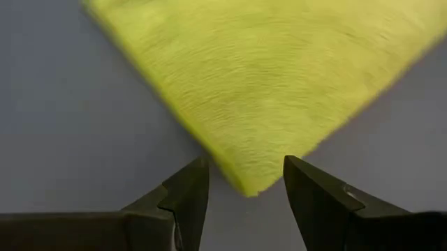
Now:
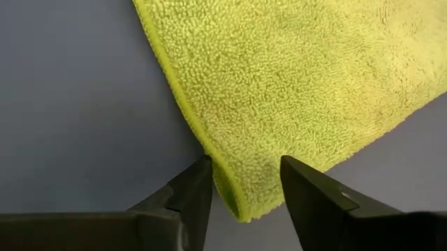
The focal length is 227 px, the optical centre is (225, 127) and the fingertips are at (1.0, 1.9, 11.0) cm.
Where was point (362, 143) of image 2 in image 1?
[354, 107]
